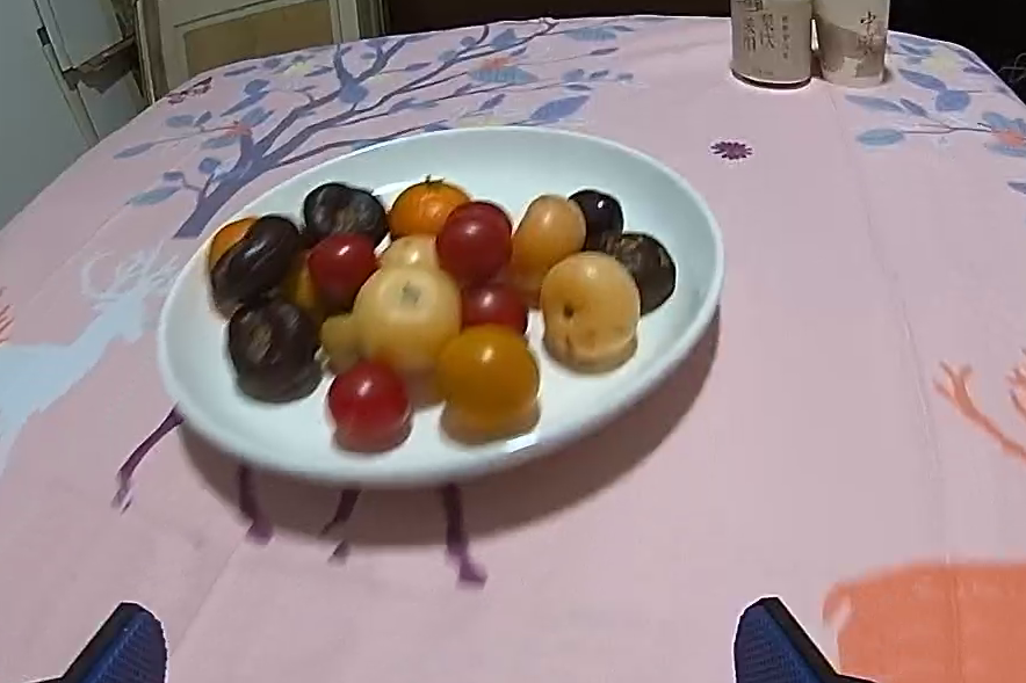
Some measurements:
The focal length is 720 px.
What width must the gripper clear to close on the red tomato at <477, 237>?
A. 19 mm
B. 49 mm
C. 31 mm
C.
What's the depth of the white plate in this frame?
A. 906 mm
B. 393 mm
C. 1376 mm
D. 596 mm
B.
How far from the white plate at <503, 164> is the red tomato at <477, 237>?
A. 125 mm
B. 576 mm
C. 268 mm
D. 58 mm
A.
